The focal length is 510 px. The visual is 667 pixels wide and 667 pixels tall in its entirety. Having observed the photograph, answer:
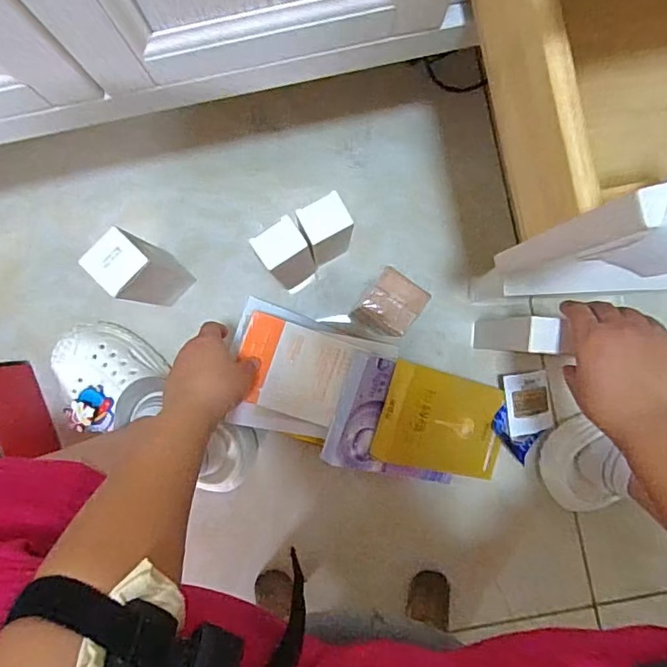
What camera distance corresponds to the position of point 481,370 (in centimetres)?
63.9

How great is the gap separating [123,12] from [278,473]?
0.49 m

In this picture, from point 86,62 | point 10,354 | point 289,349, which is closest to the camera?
point 86,62

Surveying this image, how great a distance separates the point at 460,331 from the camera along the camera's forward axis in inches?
25.32

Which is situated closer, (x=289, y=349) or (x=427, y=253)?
(x=289, y=349)

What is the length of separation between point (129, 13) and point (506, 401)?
0.53 meters

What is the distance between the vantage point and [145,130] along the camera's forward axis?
63.4cm

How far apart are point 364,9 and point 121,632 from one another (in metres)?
0.44

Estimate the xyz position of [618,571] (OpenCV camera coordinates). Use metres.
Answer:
(0.362, 0.302, 0.682)

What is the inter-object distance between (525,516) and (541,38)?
545mm

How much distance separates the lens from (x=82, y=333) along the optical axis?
1.898 ft

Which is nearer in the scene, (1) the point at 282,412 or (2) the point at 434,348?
(1) the point at 282,412

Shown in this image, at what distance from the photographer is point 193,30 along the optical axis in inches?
14.86

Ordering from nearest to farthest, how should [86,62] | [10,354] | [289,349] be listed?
[86,62] → [289,349] → [10,354]

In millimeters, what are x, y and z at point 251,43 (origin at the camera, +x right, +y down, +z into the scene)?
(-67, -237, 411)

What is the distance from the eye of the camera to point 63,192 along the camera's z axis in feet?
2.12

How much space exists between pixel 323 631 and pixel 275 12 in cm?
51.4

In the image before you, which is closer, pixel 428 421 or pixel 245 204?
pixel 428 421

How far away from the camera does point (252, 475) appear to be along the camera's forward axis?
62.9cm

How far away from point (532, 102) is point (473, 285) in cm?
32.1

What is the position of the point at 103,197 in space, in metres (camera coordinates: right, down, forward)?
(-0.295, -0.174, 0.641)

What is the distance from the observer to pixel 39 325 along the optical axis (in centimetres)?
63.6

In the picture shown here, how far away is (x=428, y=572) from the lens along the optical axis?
63.6cm
